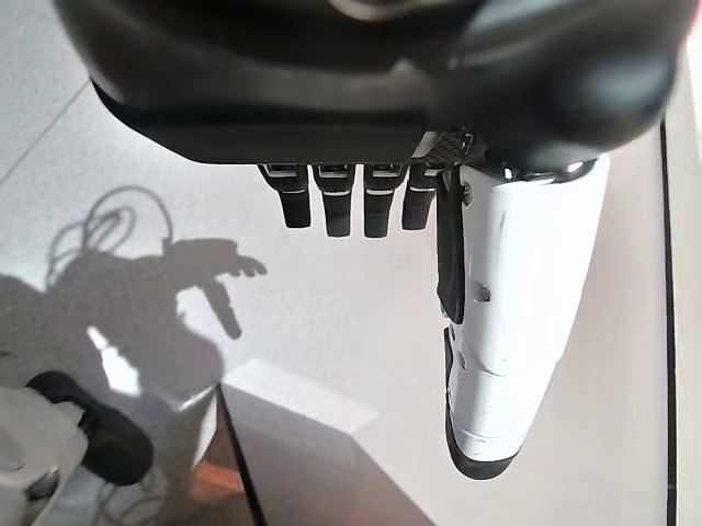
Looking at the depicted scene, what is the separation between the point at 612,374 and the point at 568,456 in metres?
0.36

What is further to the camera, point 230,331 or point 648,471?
point 648,471

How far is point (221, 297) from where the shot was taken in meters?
0.61

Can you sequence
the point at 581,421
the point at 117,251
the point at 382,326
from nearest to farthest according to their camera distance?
the point at 117,251 < the point at 382,326 < the point at 581,421

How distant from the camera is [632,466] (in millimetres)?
1270

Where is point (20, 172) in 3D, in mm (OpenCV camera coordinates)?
(-470, -117, 485)

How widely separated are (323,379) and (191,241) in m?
0.35

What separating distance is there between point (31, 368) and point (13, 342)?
0.136 feet

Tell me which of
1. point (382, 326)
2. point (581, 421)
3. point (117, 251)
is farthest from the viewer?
point (581, 421)

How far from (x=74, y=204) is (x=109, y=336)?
0.20 metres

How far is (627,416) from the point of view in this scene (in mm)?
1277

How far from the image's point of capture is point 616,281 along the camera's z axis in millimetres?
1296

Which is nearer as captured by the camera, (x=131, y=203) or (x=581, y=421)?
(x=131, y=203)

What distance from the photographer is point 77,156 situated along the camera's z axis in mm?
519

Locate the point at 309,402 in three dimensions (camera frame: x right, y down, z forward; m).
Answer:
(-0.097, 0.276, 0.674)

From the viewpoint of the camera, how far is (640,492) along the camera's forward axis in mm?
1283

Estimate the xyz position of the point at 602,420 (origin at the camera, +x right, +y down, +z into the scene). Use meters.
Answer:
(0.815, 0.550, 1.197)

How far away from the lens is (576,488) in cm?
109.0

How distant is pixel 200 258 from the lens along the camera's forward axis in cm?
59.4

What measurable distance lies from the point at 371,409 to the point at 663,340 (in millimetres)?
1421

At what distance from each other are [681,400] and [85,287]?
6.361 feet

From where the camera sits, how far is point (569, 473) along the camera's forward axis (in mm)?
1079
